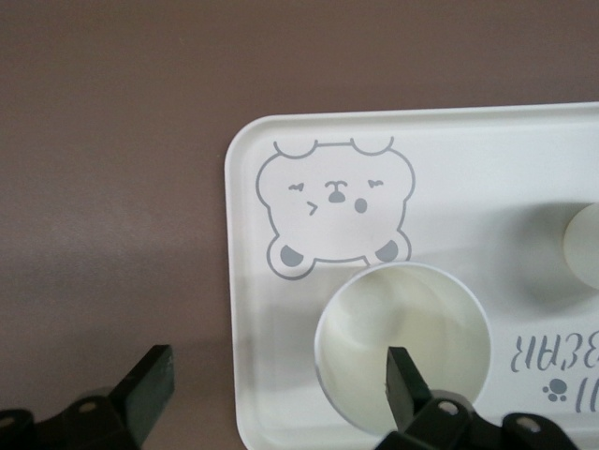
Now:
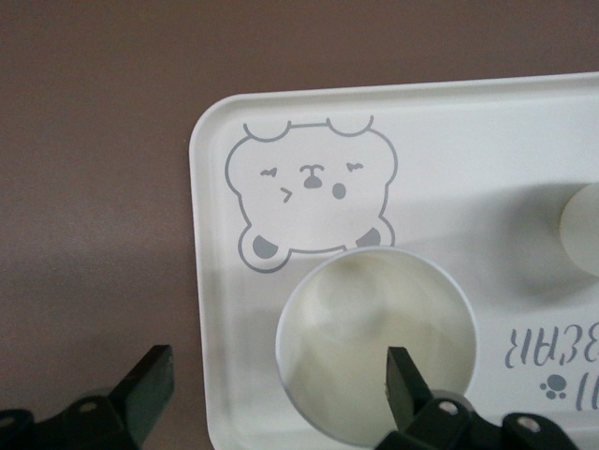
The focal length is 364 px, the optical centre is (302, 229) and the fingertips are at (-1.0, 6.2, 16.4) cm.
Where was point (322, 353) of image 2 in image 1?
[345, 355]
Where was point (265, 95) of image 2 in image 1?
[294, 116]
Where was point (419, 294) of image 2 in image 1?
[435, 303]
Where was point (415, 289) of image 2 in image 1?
[431, 298]
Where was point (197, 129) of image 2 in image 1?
[233, 147]
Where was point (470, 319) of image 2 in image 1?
[484, 327]
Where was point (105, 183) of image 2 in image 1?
[143, 194]
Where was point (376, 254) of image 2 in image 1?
[396, 265]
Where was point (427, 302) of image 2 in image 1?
[442, 310]
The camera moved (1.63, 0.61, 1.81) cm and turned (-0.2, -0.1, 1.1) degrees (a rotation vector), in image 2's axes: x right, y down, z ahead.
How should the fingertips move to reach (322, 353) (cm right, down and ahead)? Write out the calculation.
Match in image 1: (345, 355)
Lens distortion: small
Corrected for the turn = (345, 355) rotated by (0.2, 0.1, -1.1) degrees = (348, 353)
Disparity in x = 348 - 322 = 26 px
Pixels from centre = 348 - 302 = 46 px
Depth = (focal length * move right - pixels from centre * move ahead) / disparity = (364 * 1.63 - 46 * 1.81) / 26 = (593.32 - 83.26) / 26 = 510.06 / 26 = 19.6 cm
Right of the camera = (x - centre x) * depth / focal length = (322 - 302) * 19.6 / 364 = 1.1 cm
Down from the camera = (y - centre y) * depth / focal length = (353 - 229) * 19.6 / 364 = 6.7 cm
From the fingertips = (right, down, depth) - fingertips = (1.1, 6.7, 19.6) - (-1.0, 6.2, 16.4) = (2.1, 0.5, 3.2) cm
Between the fingers? no
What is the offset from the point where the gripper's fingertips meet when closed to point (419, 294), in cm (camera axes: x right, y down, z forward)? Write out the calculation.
Match in image 1: (435, 303)
Lens distortion: small
Corrected for the turn = (435, 303) rotated by (0.2, 0.1, -1.1) degrees = (437, 299)
Disparity in x = 437 - 419 = 18 px
Pixels from centre = 437 - 302 = 135 px
Depth = (focal length * move right - pixels from centre * move ahead) / disparity = (364 * 1.63 - 135 * 1.81) / 18 = (593.32 - 244.35) / 18 = 348.97 / 18 = 19.4 cm
Right of the camera = (x - centre x) * depth / focal length = (419 - 302) * 19.4 / 364 = 6.2 cm
Down from the camera = (y - centre y) * depth / focal length = (294 - 229) * 19.4 / 364 = 3.5 cm
From the fingertips = (right, down, depth) - fingertips = (6.2, 3.5, 19.4) - (-1.0, 6.2, 16.4) = (7.2, -2.7, 3.0) cm
Between the fingers? no
